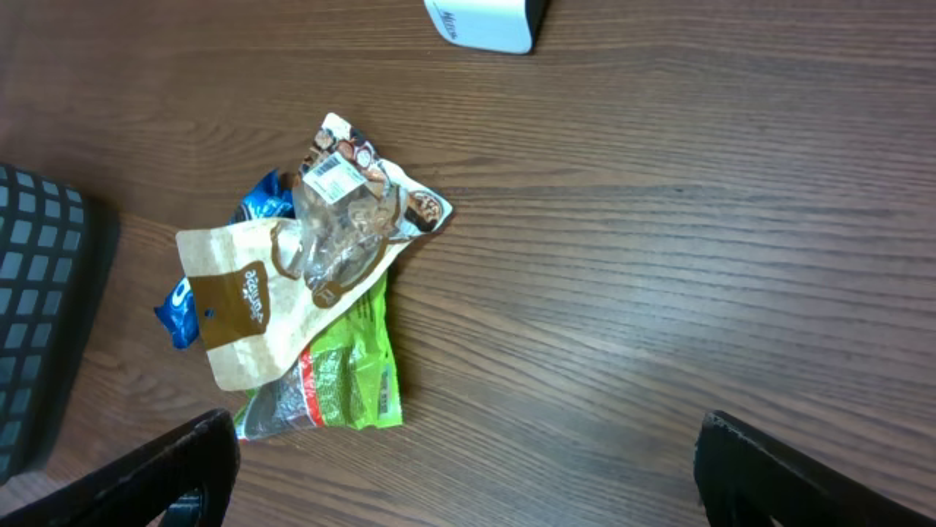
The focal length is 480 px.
**Question:** To open up the sideways distance to the green packet near 337,390, should the arm shift right or left as seen by the wrist camera?
**Answer:** Right

**Question:** Which of right or left would make the claim 'the green packet near 337,390 isn't on the gripper's ___' a lie, judging by the camera view?
**Answer:** Left

**Question:** Would pulling the blue Oreo pack near 268,199 to the right bring it closer to the centre of the photo?
**Answer:** Yes

**Question:** In top-left-origin pixel coordinates, would checking whether the y of the green packet near 337,390 is below the y of the blue Oreo pack near 268,199 numerically return true?
**Answer:** No

